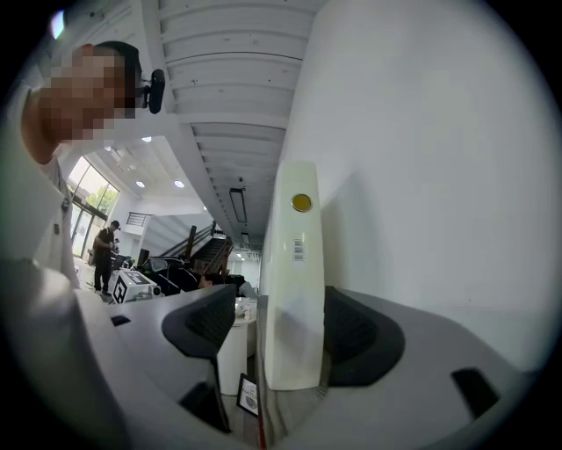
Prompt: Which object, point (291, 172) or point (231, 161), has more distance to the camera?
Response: Point (231, 161).

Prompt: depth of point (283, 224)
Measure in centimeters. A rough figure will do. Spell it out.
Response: Fifteen centimetres.

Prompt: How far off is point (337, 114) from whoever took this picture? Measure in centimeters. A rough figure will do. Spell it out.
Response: Twenty-five centimetres.

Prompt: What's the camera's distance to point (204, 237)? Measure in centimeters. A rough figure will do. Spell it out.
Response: Five hundred fifty-three centimetres.

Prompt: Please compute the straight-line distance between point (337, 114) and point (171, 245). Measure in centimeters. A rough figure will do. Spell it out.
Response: Four hundred sixty-five centimetres.

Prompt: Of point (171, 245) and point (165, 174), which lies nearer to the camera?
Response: Point (171, 245).

